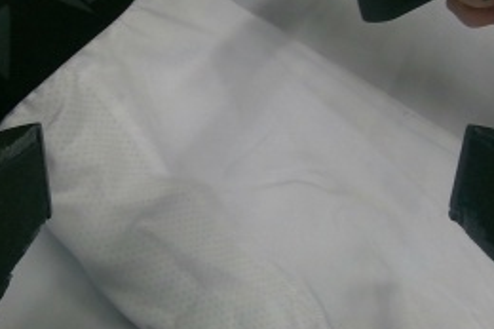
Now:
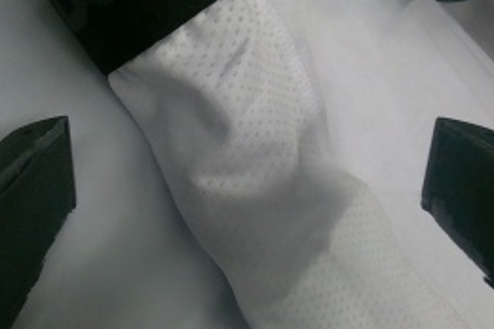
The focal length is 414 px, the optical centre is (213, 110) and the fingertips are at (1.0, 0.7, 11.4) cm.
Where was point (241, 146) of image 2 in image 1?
[65, 171]
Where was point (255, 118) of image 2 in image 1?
[72, 152]
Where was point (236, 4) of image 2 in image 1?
[55, 83]
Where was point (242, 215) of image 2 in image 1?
[78, 217]
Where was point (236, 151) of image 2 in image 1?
[63, 175]
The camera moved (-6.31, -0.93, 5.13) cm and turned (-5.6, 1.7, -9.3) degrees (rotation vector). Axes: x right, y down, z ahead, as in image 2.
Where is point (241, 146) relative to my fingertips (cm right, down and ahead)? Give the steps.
Same point in image 1: (65, 171)
Lens distortion: small
Corrected for the turn = (65, 171) rotated by (5.6, -1.7, 9.3) degrees = (47, 105)
Shift in x = 47 − 241 = -194 px
Pixels from centre = 47 − 213 = -166 px
Depth = (focal length × move right − pixels from centre × move ahead) ÷ shift = (414 × (-6.31) − (-166) × 5.13) ÷ (-194) = (-2612.34 − (-851.58)) ÷ (-194) = -1760.76 ÷ (-194) = 9.1 cm
Right of the camera = (x − centre x) × depth ÷ focal length = (241 − 213) × 9.1 ÷ 414 = 0.6 cm
Down from the camera = (y − centre y) × depth ÷ focal length = (146 − 110) × 9.1 ÷ 414 = 0.8 cm
From the fingertips = (right, down, depth) − fingertips = (0.6, 0.8, 9.1) − (1.0, 0.7, 11.4) = (-0.4, 0.1, -2.3) cm
Is that point where the fingertips would close? yes
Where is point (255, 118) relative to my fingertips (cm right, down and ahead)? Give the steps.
Same point in image 1: (72, 152)
Lens distortion: small
Corrected for the turn = (72, 152) rotated by (5.6, -1.7, 9.3) degrees = (57, 87)
Shift in x = 57 − 255 = -198 px
Pixels from centre = 57 − 213 = -156 px
Depth = (focal length × move right − pixels from centre × move ahead) ÷ shift = (414 × (-6.31) − (-156) × 5.13) ÷ (-198) = (-2612.34 − (-800.28)) ÷ (-198) = -1812.06 ÷ (-198) = 9.2 cm
Right of the camera = (x − centre x) × depth ÷ focal length = (255 − 213) × 9.2 ÷ 414 = 0.9 cm
Down from the camera = (y − centre y) × depth ÷ focal length = (118 − 110) × 9.2 ÷ 414 = 0.2 cm
From the fingertips = (right, down, depth) − fingertips = (0.9, 0.2, 9.2) − (1.0, 0.7, 11.4) = (-0.1, -0.5, -2.2) cm
Is that point where the fingertips would close? maybe
